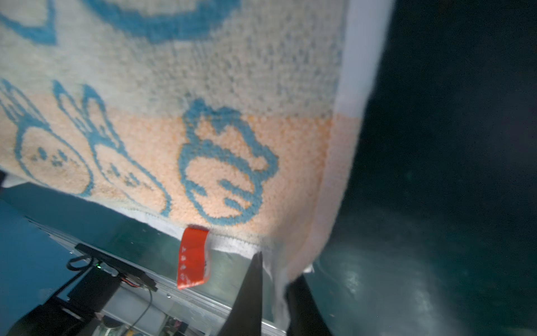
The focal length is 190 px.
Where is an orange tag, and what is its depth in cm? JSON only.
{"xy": [193, 268], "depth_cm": 10.5}
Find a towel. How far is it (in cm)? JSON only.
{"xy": [183, 112], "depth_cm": 5.5}
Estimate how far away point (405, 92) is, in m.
0.042
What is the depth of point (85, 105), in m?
0.064
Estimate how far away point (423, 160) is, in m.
0.050
